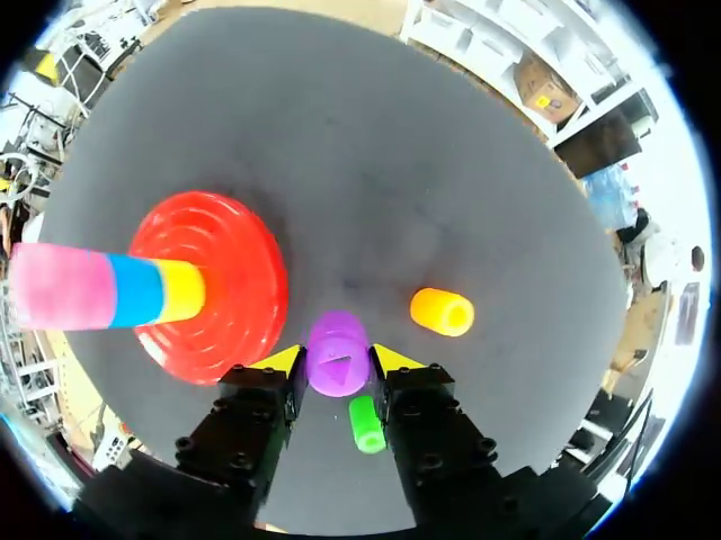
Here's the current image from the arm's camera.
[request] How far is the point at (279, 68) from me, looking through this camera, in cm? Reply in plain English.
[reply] The distance from the camera to the point at (279, 68) is 19 centimeters.
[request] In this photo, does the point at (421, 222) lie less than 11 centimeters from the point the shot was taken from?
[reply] No
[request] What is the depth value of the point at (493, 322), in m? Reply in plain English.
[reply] Measured from the camera, the point at (493, 322) is 0.19 meters away.
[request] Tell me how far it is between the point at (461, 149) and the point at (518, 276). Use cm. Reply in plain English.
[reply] The estimated distance from the point at (518, 276) to the point at (461, 149) is 14 centimeters.
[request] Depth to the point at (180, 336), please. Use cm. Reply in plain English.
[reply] The point at (180, 336) sits 16 centimeters from the camera.
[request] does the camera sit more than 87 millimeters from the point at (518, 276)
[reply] Yes
